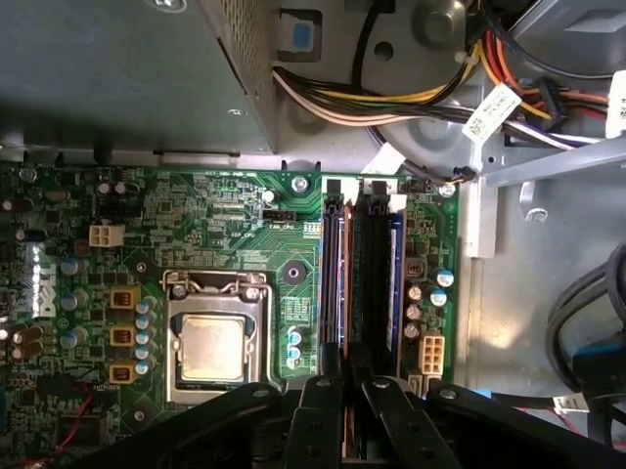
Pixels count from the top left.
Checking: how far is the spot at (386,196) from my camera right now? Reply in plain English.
About 17.2 centimeters.
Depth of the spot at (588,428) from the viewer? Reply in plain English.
That's 17.5 centimeters.
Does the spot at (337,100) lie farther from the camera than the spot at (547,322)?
No
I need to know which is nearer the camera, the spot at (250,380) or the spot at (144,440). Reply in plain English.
The spot at (144,440) is closer to the camera.
